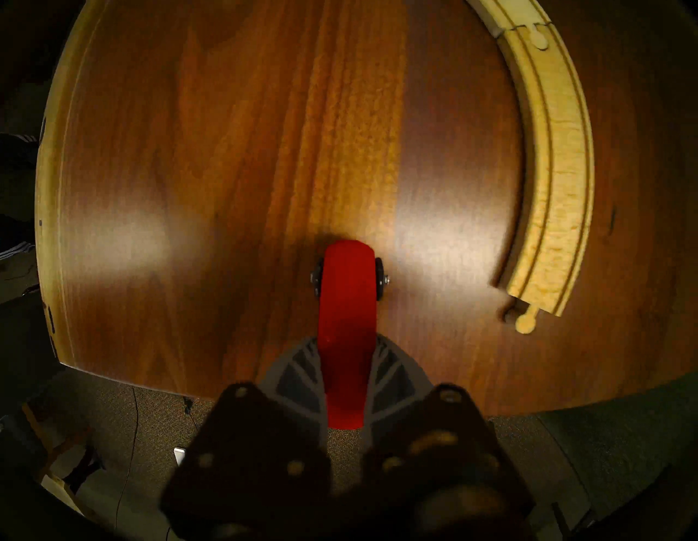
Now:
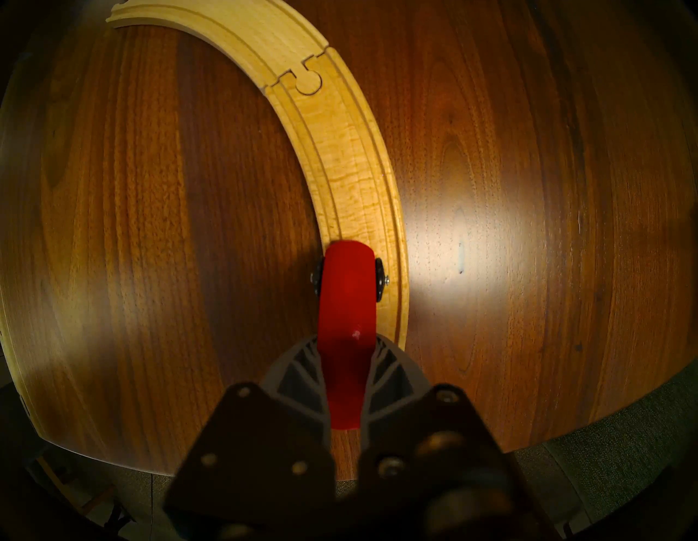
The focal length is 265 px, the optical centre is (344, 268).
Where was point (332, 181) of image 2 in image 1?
[552, 121]
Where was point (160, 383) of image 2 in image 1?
[311, 291]
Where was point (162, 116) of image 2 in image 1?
[386, 15]
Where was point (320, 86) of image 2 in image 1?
[547, 47]
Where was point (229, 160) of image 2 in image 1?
[454, 76]
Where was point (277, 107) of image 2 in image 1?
[516, 47]
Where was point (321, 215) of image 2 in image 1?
[540, 147]
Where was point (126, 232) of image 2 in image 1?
[319, 116]
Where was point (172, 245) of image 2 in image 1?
[375, 141]
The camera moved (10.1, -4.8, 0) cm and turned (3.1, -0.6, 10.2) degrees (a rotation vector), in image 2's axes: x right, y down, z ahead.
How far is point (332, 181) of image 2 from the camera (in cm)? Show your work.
Same point in image 1: (552, 121)
Lens distortion: too large to triangulate
Depth ≈ 12.1 cm
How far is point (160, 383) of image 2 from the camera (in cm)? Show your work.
Same point in image 1: (311, 291)
Lens distortion: too large to triangulate
Depth ≈ 14.9 cm
